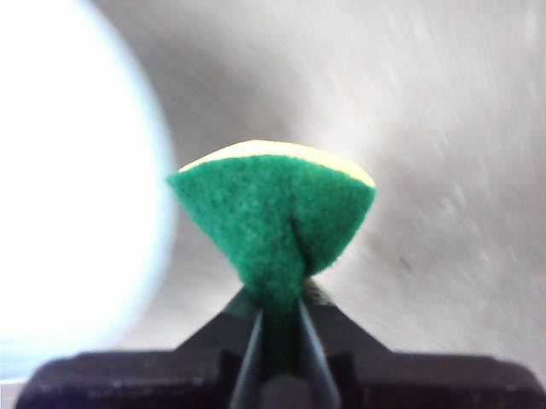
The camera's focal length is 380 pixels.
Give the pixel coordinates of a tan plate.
I don't see any tan plate in this image.
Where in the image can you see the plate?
column 68, row 187
